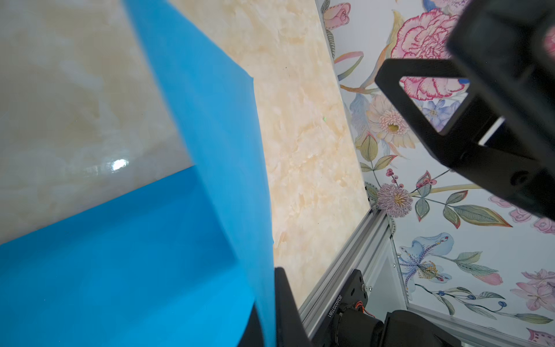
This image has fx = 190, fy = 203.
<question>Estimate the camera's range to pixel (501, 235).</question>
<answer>Roughly 392 millimeters</answer>
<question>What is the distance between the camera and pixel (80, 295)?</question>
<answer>Roughly 133 millimeters</answer>
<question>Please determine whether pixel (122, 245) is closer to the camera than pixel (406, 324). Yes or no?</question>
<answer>Yes</answer>
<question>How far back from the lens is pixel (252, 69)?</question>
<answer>Roughly 269 millimeters</answer>
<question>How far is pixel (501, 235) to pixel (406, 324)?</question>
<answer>Roughly 329 millimeters</answer>
